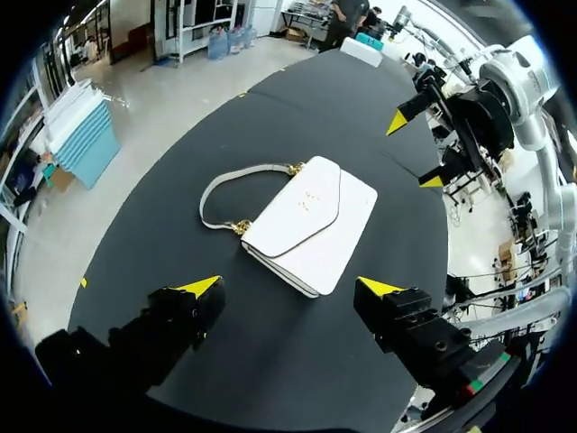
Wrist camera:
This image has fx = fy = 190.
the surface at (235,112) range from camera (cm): 41.5
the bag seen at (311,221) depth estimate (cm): 26.3
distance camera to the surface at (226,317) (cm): 23.6
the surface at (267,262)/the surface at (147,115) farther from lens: surface at (147,115)
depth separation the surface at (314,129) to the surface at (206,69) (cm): 161.0
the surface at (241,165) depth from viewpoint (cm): 34.9
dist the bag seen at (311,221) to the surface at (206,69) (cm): 310.4
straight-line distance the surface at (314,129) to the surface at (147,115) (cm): 208.0
